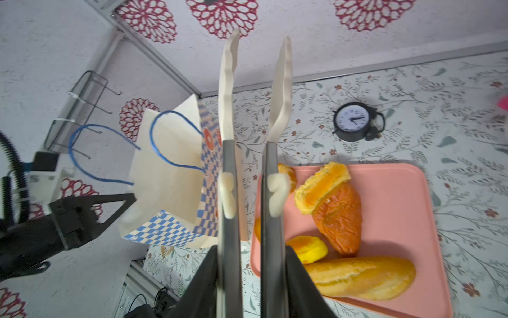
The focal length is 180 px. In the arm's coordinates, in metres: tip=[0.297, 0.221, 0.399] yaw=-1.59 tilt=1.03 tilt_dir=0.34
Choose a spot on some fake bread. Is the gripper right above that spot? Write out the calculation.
Fake bread: at (340, 220)
Where the gripper would land: (250, 256)
Error right in the picture ≈ 0.022 m
Error up in the picture ≈ 0.051 m
Picture right, in the arm's axes = (cos(yaw), sin(yaw)) = (cos(-1.59), sin(-1.59)) = (-0.019, -1.000)
Picture up, in the arm's axes = (-sin(yaw), cos(yaw)) = (1.000, -0.019)
Move = error right × picture right + error up × picture up = 0.022 × (-0.019, -1.000) + 0.051 × (1.000, -0.019) = (0.051, -0.023) m
New position = tip + move = (0.297, 0.221) + (0.051, -0.023) = (0.348, 0.198) m
Distance to move = √(0.051² + (-0.023)²) = 0.056 m
Lined up (within 0.02 m)? 0.056 ≥ 0.02, so no
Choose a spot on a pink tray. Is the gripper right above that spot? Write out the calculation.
Pink tray: at (398, 193)
Where the gripper would land: (250, 256)
Error right in the picture ≈ 0.139 m
Error up in the picture ≈ 0.101 m
Picture right, in the arm's axes = (cos(yaw), sin(yaw)) = (cos(-1.59), sin(-1.59)) = (-0.019, -1.000)
Picture up, in the arm's axes = (-sin(yaw), cos(yaw)) = (1.000, -0.019)
Move = error right × picture right + error up × picture up = 0.139 × (-0.019, -1.000) + 0.101 × (1.000, -0.019) = (0.098, -0.141) m
New position = tip + move = (0.297, 0.221) + (0.098, -0.141) = (0.395, 0.080) m
Distance to move = √(0.098² + (-0.141)²) = 0.172 m
Lined up (within 0.02 m)? 0.172 ≥ 0.02, so no
